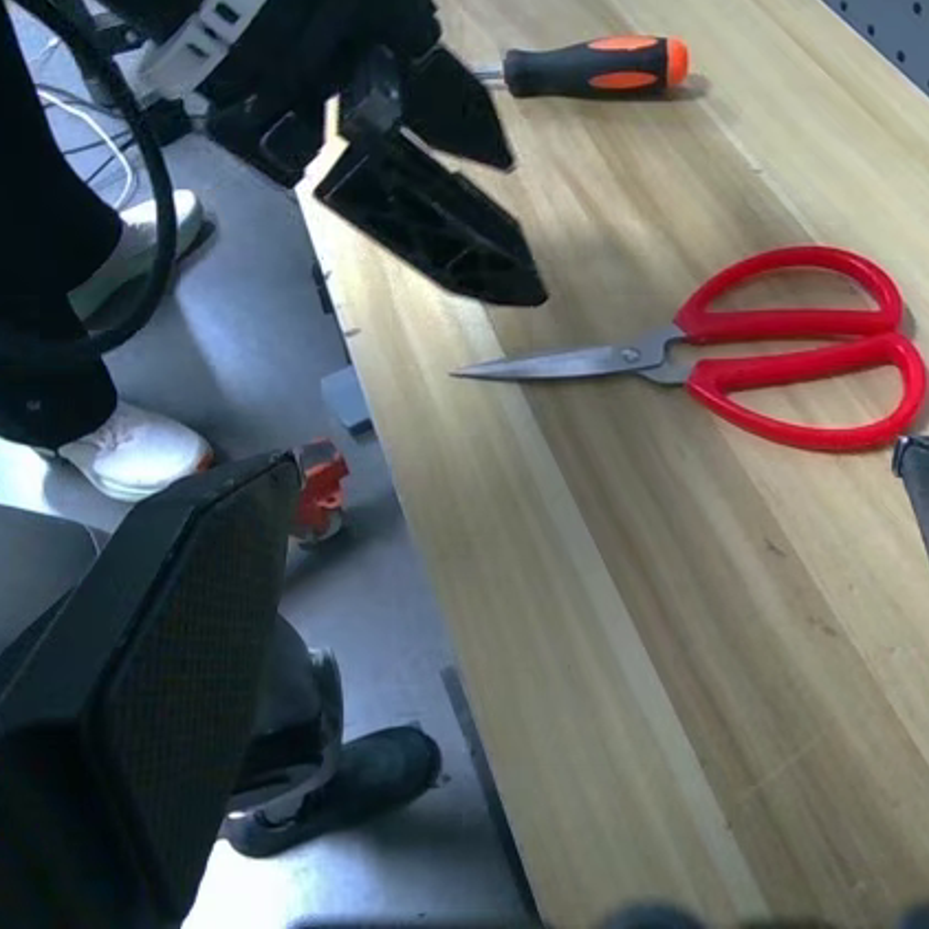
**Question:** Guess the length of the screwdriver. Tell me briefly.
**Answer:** Best guess, 4.0 in.

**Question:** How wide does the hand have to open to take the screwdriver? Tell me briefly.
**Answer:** Something like 1.0 in.

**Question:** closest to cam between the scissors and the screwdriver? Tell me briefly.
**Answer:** The scissors sits closer.

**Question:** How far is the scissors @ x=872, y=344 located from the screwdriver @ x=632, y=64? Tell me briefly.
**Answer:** Just about 7.0 in.

